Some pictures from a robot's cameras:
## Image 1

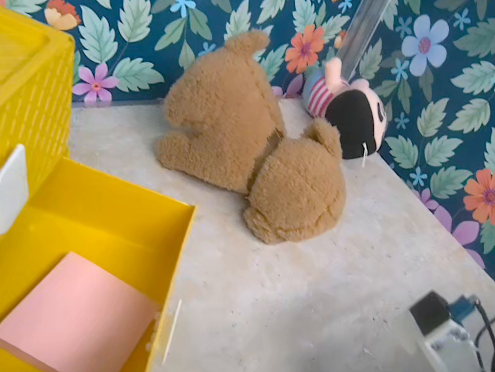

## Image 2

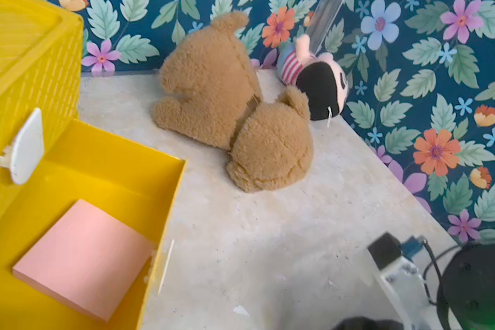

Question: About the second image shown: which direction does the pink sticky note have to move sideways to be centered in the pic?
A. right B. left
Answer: A

